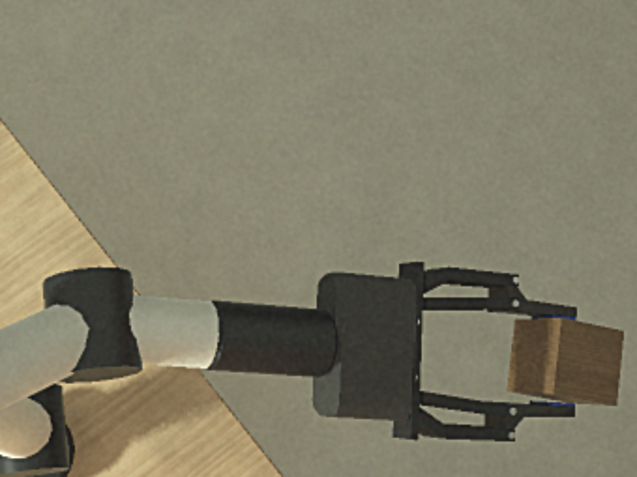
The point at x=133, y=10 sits 1.84 m from the camera.
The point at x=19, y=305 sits 0.97 m from the camera.
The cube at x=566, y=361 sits 0.78 m from the camera.
